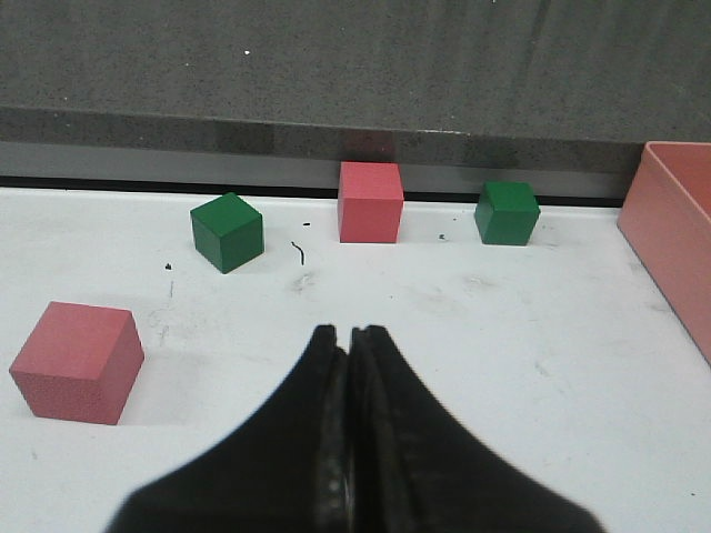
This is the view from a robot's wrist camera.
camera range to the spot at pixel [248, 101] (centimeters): 56.8
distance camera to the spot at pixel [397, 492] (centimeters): 6.6
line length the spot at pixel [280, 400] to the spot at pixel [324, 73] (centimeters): 58.4
